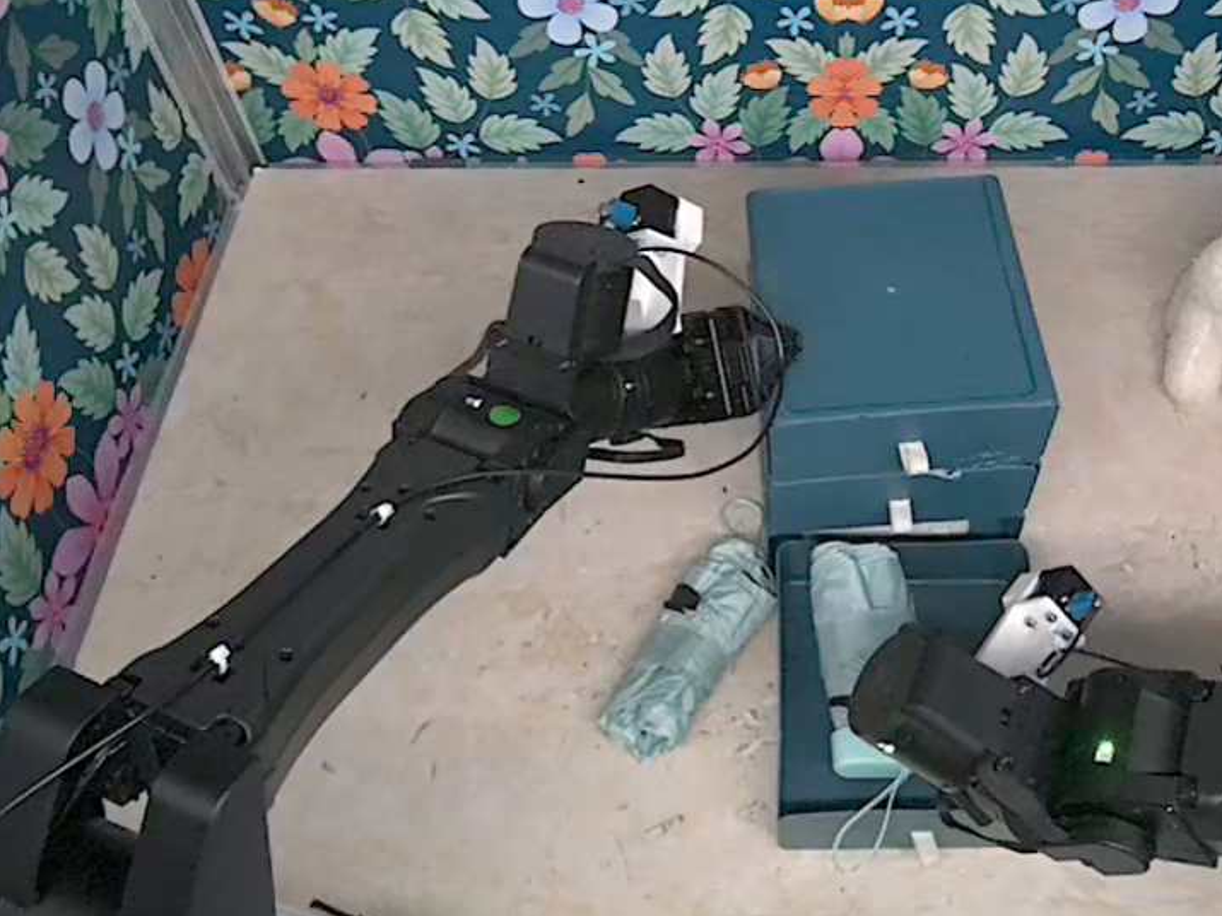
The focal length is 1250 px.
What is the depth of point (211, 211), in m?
1.24
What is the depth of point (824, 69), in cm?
117.2
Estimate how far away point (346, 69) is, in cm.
116.9
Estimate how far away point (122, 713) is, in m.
0.45
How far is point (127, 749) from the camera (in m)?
0.46
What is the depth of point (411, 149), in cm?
124.8
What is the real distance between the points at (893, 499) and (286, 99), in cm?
72.8
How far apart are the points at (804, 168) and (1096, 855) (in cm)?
78.0
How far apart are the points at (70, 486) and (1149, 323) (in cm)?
90.6
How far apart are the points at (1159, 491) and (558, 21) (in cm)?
66.2
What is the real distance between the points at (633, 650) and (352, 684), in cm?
40.7
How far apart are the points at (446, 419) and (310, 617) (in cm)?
13.8
